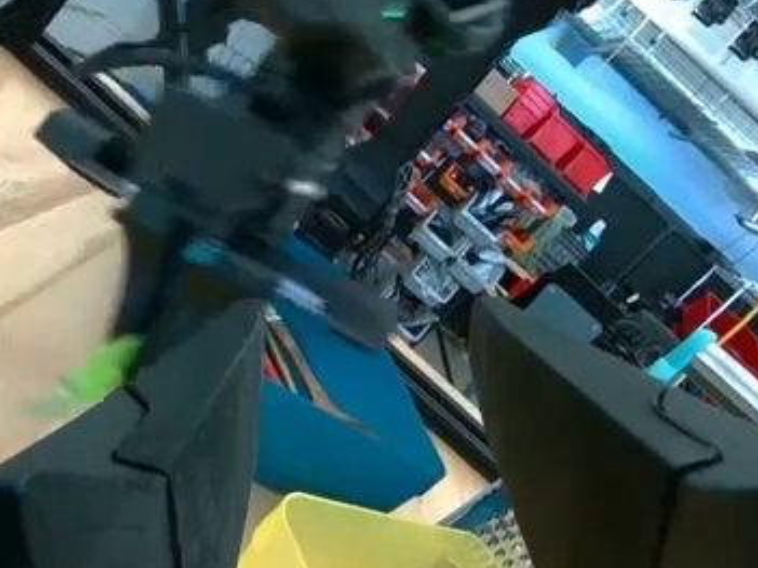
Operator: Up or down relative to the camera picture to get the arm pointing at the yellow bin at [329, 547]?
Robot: Looks like down.
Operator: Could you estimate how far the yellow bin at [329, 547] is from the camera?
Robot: 34.0 cm, roughly.
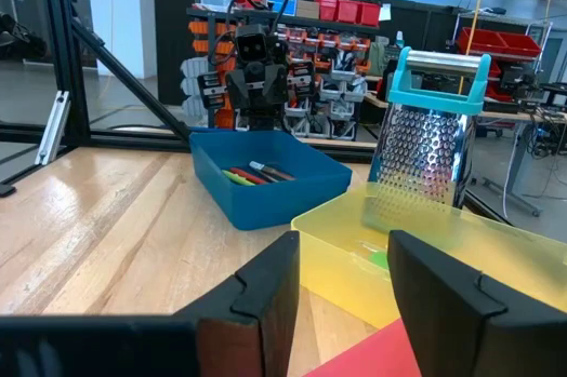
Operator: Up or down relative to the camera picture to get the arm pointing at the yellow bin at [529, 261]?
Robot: Looks like down.
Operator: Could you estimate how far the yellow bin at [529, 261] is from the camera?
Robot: 37.7 cm, roughly.
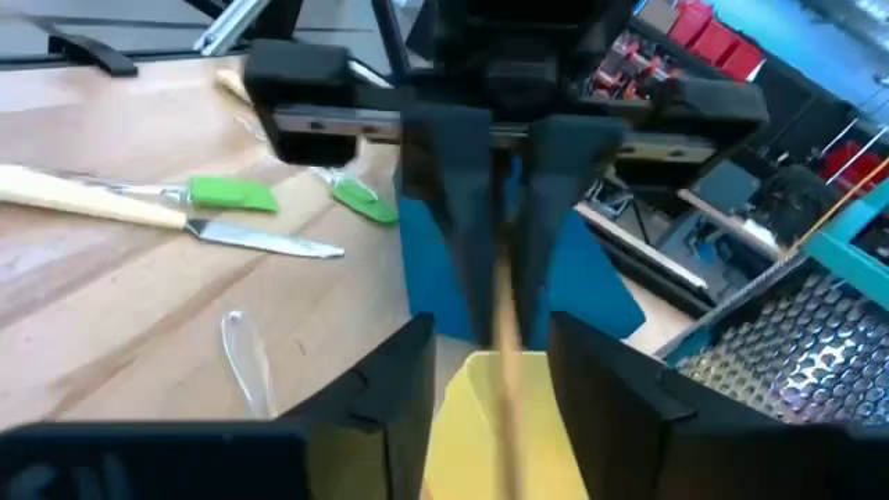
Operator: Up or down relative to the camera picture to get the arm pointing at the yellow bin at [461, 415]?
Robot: Looks like down.
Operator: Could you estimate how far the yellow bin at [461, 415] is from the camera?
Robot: 21.9 cm, roughly.
